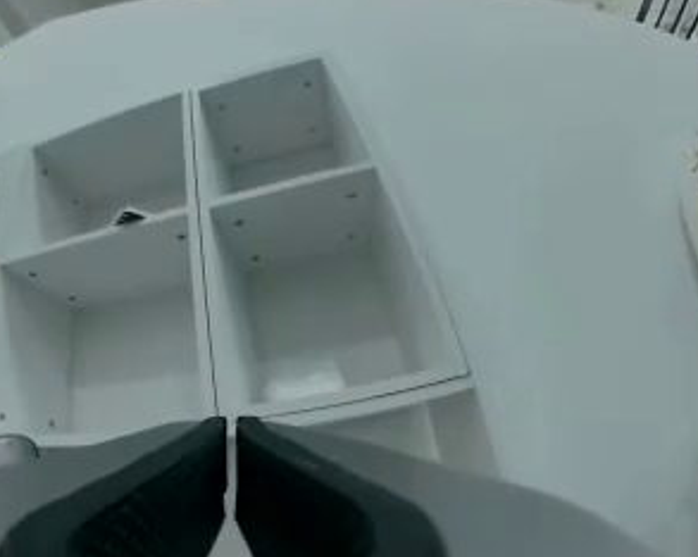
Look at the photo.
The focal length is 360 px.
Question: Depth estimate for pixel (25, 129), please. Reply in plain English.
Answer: 92.0 cm or so.

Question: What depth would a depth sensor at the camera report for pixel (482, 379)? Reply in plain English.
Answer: Close to 63.9 cm.

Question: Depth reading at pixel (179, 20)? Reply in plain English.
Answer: I'd estimate 119.6 cm.

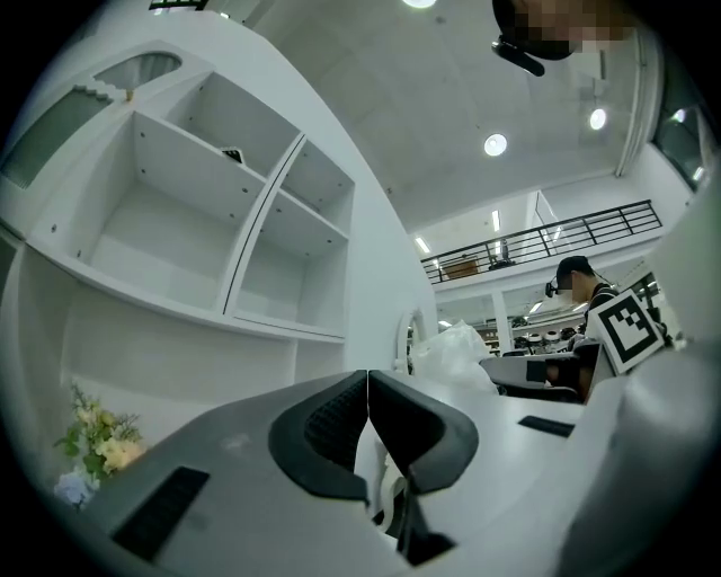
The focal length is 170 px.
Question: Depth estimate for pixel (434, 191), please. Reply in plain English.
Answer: 386.3 cm or so.

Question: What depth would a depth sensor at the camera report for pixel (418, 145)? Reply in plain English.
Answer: Close to 299.3 cm.

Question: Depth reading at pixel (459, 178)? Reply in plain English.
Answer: I'd estimate 343.3 cm.

